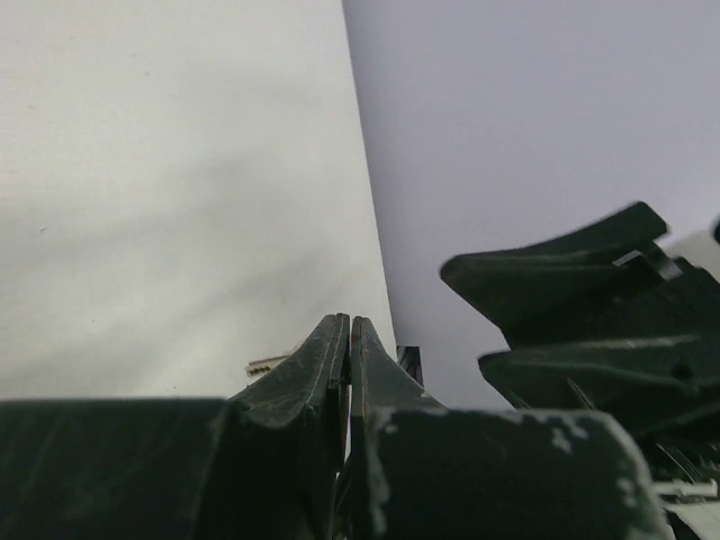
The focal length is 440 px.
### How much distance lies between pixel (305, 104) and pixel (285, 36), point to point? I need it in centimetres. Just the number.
6.4

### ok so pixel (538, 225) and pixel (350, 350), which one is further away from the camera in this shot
pixel (538, 225)

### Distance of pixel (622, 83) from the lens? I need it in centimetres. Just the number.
56.1

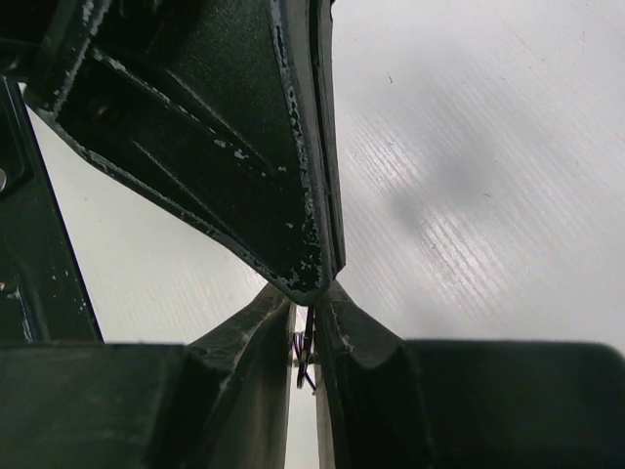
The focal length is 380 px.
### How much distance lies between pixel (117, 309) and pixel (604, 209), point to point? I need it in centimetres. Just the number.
35.0

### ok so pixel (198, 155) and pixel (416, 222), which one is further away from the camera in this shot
pixel (416, 222)

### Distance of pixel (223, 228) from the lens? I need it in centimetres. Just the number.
10.4

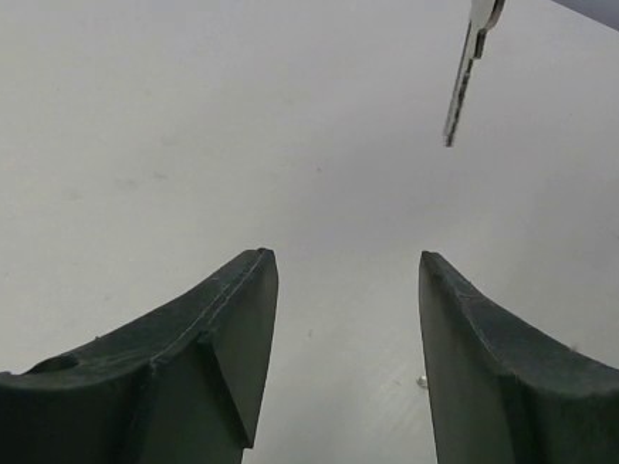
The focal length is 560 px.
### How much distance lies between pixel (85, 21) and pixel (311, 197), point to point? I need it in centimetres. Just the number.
24.7

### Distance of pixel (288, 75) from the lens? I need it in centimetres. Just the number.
41.1

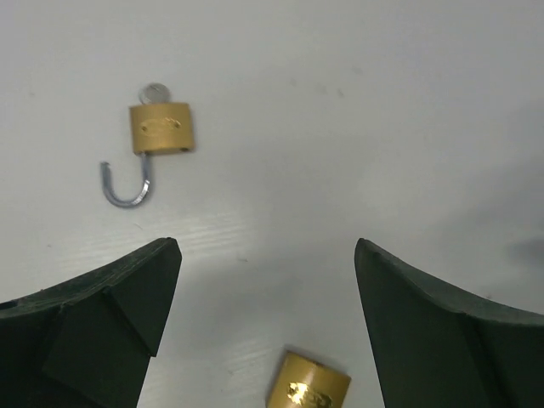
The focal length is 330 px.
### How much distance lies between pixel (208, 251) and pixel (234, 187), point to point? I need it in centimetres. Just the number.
5.8

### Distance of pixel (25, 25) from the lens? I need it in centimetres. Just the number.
28.1

